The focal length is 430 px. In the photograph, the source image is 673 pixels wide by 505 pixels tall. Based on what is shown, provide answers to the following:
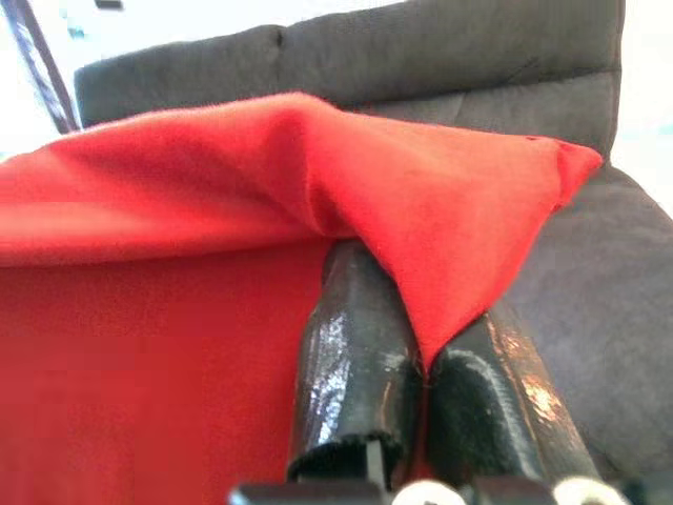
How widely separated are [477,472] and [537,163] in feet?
0.161

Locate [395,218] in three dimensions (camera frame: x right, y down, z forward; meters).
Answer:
(0.009, -0.004, 0.061)

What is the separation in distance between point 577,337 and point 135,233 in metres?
0.492

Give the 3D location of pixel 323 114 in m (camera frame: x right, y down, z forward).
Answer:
(-0.002, -0.021, 0.069)

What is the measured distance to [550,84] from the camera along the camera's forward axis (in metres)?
0.847

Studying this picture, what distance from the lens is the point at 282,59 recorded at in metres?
0.982

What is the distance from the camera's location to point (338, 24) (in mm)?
911

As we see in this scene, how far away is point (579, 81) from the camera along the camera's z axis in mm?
838

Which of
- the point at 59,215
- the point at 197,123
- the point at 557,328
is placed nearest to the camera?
the point at 197,123

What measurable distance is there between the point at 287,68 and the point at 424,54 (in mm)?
312

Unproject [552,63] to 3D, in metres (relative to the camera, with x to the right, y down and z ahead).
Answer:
(0.424, -0.357, 0.833)

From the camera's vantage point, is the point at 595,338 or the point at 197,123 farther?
the point at 595,338

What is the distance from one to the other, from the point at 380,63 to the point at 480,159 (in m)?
0.903

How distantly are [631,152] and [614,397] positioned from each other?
0.743m

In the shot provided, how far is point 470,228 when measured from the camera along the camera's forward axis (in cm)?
6.0

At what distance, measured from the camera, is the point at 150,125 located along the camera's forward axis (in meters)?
0.085

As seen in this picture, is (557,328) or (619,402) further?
(557,328)

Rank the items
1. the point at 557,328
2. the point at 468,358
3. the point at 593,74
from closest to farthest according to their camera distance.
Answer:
the point at 468,358 < the point at 557,328 < the point at 593,74

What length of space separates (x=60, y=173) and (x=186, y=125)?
4.4cm

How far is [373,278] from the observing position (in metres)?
0.062

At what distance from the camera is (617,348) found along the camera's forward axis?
0.427 m

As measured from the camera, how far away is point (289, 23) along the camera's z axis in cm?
98.6

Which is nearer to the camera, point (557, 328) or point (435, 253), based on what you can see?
point (435, 253)
